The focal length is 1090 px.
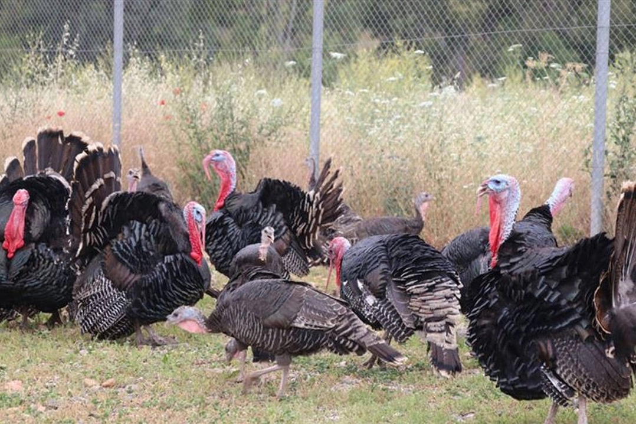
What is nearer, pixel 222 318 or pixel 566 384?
pixel 566 384

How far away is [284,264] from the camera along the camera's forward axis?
8.05m

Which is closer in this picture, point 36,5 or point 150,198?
point 150,198

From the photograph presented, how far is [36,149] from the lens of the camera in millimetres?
8562

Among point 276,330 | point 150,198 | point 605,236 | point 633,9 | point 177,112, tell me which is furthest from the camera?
point 177,112

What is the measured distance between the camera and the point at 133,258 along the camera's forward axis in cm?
739

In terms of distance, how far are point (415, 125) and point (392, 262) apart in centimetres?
399

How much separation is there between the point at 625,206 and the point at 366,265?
2067mm

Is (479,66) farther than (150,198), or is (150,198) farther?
(479,66)

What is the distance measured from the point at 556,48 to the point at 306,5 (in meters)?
3.18

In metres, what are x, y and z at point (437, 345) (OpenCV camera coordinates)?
(0.67, 0.75, 6.15)

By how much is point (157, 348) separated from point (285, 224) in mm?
1591

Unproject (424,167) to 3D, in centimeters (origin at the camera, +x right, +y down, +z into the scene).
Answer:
(99, -41, 1015)

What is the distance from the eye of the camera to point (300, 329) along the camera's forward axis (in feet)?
19.9

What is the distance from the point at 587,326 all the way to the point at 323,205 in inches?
144

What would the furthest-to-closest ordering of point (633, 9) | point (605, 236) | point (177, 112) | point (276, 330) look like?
point (177, 112) → point (633, 9) → point (276, 330) → point (605, 236)

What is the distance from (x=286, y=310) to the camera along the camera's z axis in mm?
6051

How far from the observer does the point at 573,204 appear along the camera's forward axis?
9.21m

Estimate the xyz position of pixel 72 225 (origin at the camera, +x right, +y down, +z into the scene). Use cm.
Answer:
(-173, 9, 772)

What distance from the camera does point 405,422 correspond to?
5621mm

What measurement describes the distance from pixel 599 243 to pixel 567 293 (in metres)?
0.29

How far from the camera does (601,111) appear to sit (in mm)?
8562

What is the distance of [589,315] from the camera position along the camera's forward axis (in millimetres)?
5137
